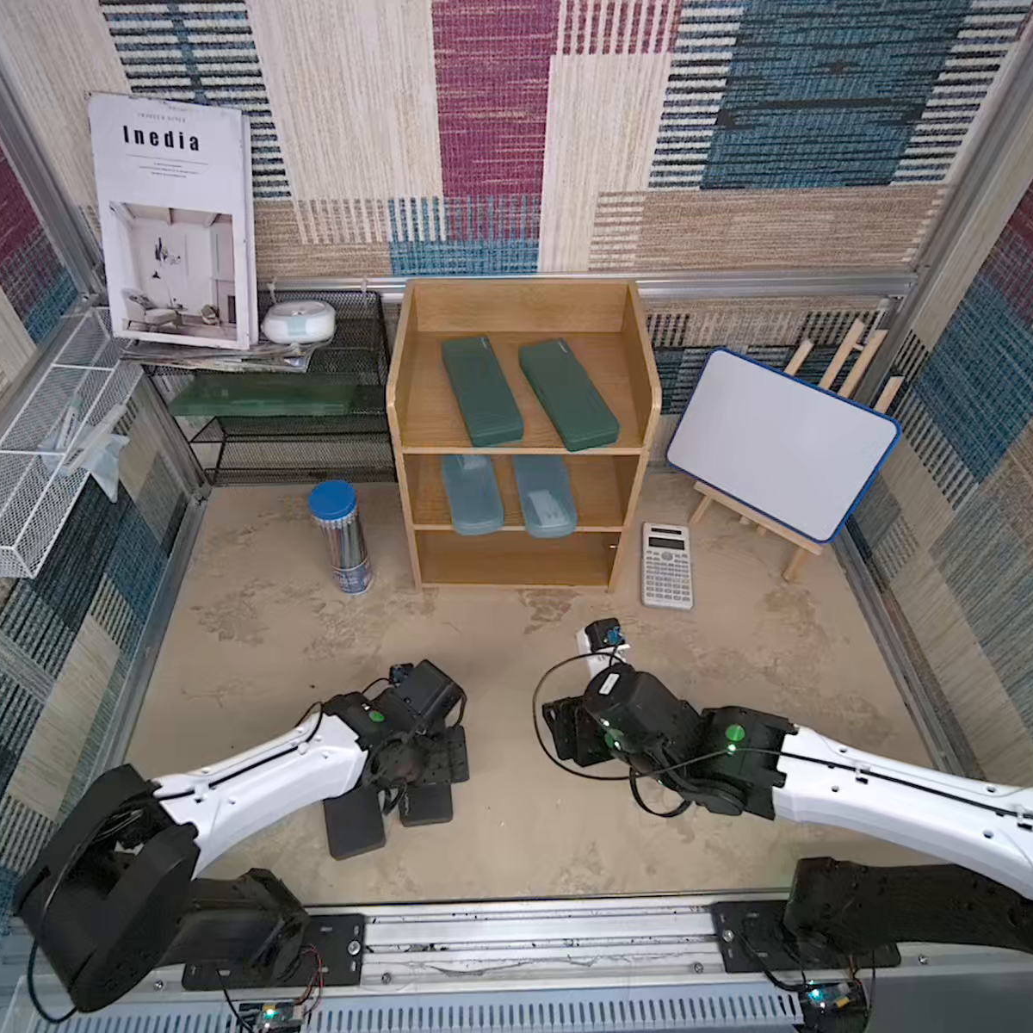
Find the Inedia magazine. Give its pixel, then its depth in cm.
(179, 181), 77.5 cm
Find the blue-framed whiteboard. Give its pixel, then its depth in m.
(809, 455), 0.944 m
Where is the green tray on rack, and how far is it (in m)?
(206, 392), 1.012 m
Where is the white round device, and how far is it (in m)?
(295, 321), 0.876 m
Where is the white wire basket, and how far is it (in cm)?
(3, 520), 71.8 cm
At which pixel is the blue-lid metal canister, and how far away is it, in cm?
(332, 504), 92.0 cm
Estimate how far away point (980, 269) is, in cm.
86.4
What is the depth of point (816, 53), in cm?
75.3
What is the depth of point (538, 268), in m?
0.960
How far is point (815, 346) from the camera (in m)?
0.958
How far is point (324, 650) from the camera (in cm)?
100.5
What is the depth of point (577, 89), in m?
0.774
